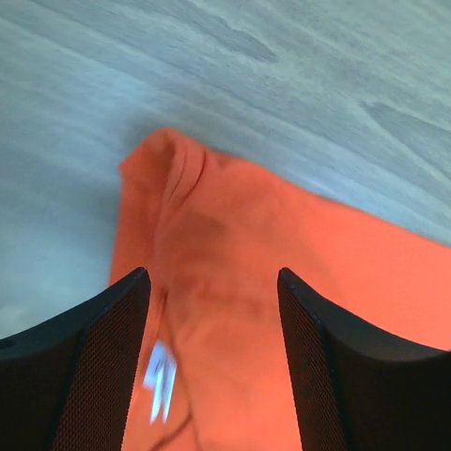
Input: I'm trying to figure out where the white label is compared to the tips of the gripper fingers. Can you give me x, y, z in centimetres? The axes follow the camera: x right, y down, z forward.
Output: [-2.9, 5.8, 4.6]
